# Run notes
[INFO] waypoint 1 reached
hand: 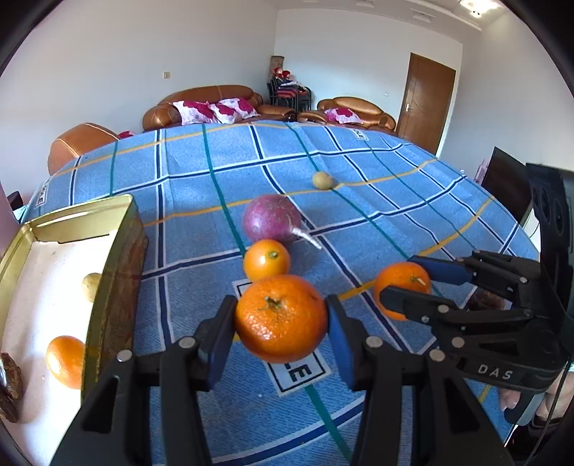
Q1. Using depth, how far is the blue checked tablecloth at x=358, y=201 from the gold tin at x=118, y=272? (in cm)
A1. 28.1

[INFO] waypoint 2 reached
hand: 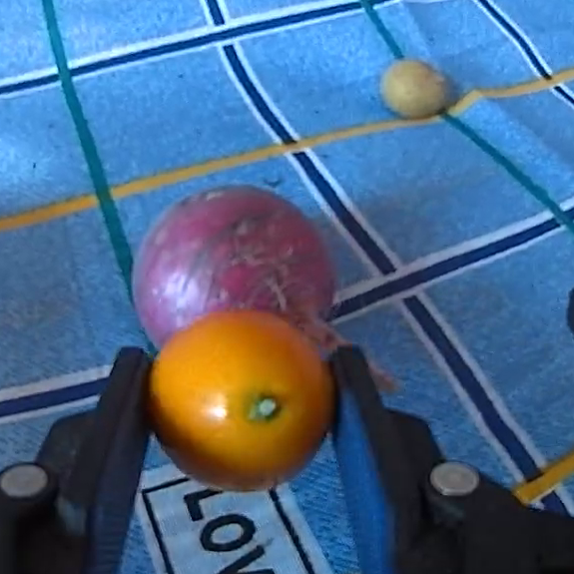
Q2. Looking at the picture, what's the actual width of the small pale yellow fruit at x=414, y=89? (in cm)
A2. 3.1

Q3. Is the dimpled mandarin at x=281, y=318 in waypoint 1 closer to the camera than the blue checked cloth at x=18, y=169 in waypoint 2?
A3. yes

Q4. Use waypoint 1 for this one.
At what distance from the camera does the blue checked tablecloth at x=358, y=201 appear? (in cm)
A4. 28.0

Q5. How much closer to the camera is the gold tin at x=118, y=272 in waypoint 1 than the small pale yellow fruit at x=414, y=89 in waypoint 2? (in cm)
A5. 13.4

